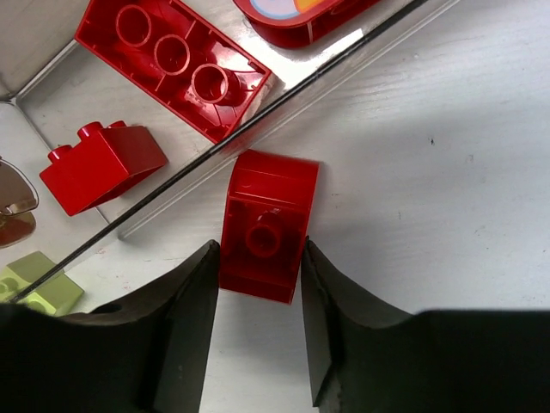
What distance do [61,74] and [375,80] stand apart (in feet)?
0.437

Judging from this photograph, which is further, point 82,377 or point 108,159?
point 108,159

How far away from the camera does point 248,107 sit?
11.6 centimetres

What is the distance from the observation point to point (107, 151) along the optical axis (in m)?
0.116

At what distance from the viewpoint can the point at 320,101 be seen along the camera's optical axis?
13.4 cm

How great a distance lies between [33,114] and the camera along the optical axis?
0.152m

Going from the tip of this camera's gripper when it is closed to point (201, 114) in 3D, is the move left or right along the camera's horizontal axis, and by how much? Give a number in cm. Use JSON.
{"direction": "left", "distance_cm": 2.2}

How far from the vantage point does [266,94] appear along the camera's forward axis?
13.0 cm

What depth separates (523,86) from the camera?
0.123 meters

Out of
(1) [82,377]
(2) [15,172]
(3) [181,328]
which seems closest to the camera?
(1) [82,377]

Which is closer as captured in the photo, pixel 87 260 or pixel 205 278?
pixel 205 278

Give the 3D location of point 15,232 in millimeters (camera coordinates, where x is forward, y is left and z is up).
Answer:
(129, 101, -8)

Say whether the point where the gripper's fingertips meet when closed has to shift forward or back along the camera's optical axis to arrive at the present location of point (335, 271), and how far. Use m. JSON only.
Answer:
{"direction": "back", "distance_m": 0.042}

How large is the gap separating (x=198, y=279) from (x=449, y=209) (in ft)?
0.340

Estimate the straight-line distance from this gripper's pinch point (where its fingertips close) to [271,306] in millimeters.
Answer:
31

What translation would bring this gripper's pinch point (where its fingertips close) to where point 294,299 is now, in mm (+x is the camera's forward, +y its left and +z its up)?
(9, -15, -25)

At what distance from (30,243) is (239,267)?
0.115 m

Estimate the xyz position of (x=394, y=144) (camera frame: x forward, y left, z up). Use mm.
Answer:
(134, -48, 27)

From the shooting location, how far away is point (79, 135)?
0.391 ft

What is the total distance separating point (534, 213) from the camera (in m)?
0.133

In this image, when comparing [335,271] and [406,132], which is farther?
[406,132]

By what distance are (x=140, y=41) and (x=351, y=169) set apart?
0.093 m

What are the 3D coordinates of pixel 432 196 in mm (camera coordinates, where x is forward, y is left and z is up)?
(137, -64, 6)

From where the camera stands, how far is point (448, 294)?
0.146m

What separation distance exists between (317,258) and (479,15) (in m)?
0.105

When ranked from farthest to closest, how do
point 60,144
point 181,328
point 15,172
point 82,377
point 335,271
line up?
point 60,144 → point 15,172 → point 335,271 → point 181,328 → point 82,377
